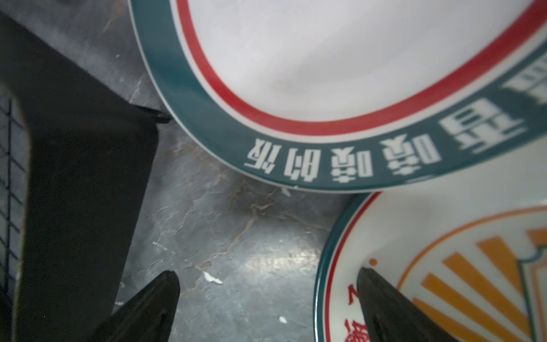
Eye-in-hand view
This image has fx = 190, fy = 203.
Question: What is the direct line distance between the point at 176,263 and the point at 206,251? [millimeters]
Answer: They're about 34 mm apart.

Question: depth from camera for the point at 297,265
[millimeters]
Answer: 113 mm or so.

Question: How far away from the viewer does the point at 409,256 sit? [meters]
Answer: Around 0.087 m.

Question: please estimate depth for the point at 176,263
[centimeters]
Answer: Looks like 15.2 cm.

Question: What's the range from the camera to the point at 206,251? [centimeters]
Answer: About 13.8 cm from the camera.

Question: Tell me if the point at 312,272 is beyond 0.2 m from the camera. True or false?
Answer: false

